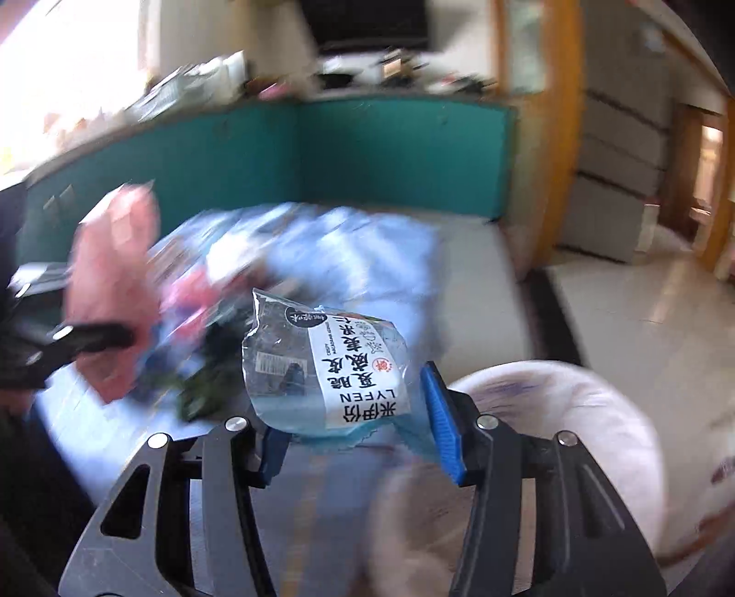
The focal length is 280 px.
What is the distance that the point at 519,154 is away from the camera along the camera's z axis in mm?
1180

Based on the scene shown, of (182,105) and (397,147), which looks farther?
(397,147)

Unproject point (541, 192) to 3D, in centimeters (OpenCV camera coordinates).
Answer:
(70.2, -42.0, 90.2)

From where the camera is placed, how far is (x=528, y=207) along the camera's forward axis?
1058 mm

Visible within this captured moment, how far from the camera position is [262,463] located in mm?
66

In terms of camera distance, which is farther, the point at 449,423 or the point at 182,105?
the point at 182,105

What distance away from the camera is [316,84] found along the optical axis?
168.0 centimetres

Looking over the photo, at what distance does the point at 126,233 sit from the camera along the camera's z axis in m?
0.11

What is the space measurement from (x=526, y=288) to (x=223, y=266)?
119.0 cm

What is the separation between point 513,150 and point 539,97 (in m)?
0.47

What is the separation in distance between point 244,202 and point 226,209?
134 millimetres

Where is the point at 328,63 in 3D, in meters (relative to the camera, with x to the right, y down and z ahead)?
(-0.270, -1.771, 1.569)

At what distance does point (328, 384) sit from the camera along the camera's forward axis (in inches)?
3.35

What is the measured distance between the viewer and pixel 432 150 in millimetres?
1437

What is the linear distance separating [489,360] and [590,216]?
1.18 meters

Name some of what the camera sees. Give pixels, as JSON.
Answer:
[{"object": "clear labelled packet", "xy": [326, 372]}, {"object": "white-lined bin", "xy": [619, 436]}]

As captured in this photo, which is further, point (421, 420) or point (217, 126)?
point (217, 126)

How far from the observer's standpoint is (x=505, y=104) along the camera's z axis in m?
1.14
